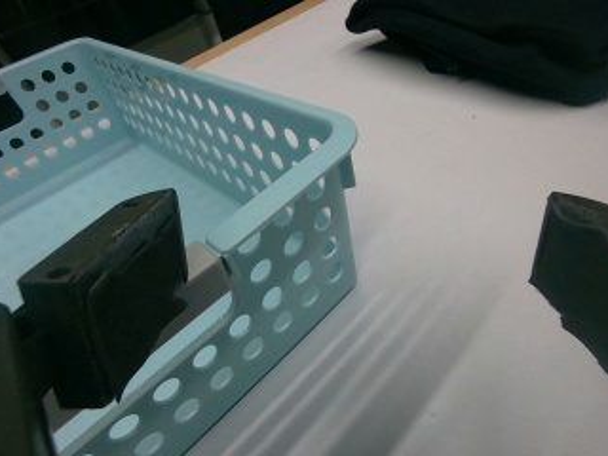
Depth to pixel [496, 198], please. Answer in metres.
0.212 m
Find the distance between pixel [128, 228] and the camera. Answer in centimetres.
7.9 cm
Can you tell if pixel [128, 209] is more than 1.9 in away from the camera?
yes
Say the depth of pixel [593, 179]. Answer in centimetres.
20.6 cm
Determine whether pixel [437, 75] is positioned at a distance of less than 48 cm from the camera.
yes
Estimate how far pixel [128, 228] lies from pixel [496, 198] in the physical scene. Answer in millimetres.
190 mm
